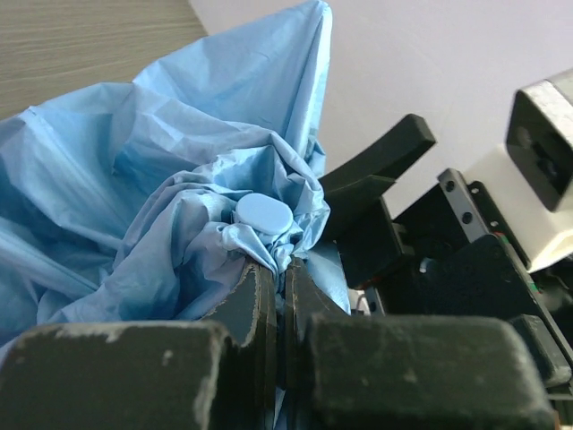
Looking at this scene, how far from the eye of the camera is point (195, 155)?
177 millimetres

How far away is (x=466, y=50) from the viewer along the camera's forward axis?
57.4cm

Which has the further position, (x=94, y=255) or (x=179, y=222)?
(x=94, y=255)

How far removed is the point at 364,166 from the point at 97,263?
0.16 m

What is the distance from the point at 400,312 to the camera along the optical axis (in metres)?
0.19

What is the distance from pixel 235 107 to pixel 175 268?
0.10m

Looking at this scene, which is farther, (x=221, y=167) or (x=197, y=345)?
(x=221, y=167)

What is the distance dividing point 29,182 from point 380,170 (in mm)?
184

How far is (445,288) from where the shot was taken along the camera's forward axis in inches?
6.46

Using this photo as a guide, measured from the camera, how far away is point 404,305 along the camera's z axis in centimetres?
19.1

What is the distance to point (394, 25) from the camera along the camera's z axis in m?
0.60

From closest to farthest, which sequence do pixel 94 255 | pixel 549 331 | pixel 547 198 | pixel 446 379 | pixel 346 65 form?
pixel 446 379 < pixel 549 331 < pixel 547 198 < pixel 94 255 < pixel 346 65

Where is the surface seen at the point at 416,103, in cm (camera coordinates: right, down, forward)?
(23.8, -20.8, 64.2)

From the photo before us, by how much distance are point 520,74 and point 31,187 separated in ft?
2.19

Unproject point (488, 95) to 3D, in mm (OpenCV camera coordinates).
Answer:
(340, -206, 589)

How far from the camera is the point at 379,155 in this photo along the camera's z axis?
0.623 feet

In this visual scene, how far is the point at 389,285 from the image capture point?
204 millimetres
